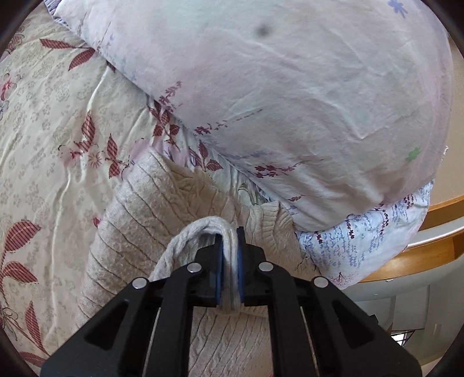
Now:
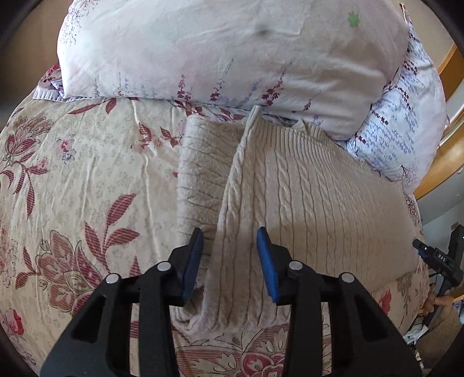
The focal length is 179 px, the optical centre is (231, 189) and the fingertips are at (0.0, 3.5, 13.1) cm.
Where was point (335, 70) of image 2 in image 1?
[354, 189]
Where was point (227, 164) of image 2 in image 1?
[164, 247]
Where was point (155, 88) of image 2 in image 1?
[137, 73]
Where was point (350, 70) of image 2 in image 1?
[365, 194]
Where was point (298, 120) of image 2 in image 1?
[274, 200]
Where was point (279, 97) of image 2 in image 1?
[274, 177]
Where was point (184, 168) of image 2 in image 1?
[105, 233]
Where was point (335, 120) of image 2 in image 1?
[309, 218]
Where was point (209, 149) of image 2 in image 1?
[150, 221]
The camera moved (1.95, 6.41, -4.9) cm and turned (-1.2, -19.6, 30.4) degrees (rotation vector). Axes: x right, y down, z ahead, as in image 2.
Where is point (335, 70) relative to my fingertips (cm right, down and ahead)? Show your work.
Match in image 1: (354, 189)
Lens distortion: too large to triangulate
Depth by eye ≈ 14.8 cm
Right of the camera ≈ 12.4 cm
Down from the camera ≈ -14.0 cm
From the fingertips = (right, down, depth) - fingertips = (12.4, -14.0, 14.8) - (0.0, 3.5, 13.1) = (12.4, -17.5, 1.7) cm
Between the fingers? no
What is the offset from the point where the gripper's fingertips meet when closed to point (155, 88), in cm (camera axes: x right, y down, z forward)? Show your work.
Match in image 1: (137, 73)
Lens distortion: too large to triangulate
Depth by eye ≈ 16.4 cm
Right of the camera ≈ -8.5 cm
Down from the camera ≈ -11.3 cm
From the fingertips = (right, down, depth) - fingertips = (-8.5, -11.3, 16.4) - (0.0, 3.5, 13.1) = (-8.5, -14.8, 3.3) cm
Between the fingers? no
